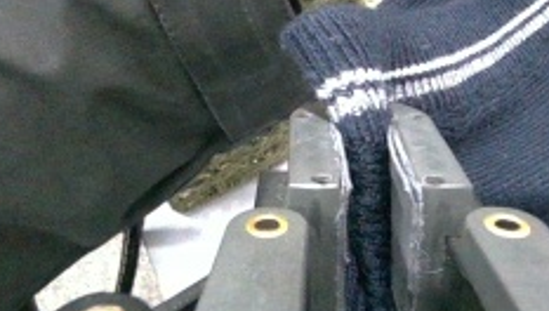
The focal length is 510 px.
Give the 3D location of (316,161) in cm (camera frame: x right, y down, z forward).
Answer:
(0.7, 0.1, 8.6)

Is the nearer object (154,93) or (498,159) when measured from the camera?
(498,159)

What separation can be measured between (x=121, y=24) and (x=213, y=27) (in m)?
0.03

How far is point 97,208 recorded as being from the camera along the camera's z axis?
0.597 feet

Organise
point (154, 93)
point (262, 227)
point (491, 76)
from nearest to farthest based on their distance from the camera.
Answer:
1. point (262, 227)
2. point (491, 76)
3. point (154, 93)

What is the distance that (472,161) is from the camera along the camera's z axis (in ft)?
0.43

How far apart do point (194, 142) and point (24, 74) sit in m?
0.06

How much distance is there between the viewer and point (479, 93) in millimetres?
128

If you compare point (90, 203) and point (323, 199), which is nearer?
point (323, 199)

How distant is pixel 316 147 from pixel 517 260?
0.04 metres

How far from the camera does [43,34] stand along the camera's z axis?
0.504 ft

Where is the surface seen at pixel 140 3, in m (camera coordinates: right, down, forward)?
(-0.040, -0.046, 0.154)

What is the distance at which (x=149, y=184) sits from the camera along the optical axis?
7.38 inches

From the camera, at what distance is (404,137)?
0.299 ft

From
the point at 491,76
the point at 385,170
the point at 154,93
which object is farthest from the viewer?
the point at 154,93

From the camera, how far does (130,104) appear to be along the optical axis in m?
0.17

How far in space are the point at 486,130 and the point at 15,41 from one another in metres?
0.14

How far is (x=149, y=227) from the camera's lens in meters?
0.32

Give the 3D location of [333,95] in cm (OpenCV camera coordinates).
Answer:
(1.2, -1.2, 10.3)

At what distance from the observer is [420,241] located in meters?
0.08

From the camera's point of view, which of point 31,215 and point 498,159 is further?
point 31,215

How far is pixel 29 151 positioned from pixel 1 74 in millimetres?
25
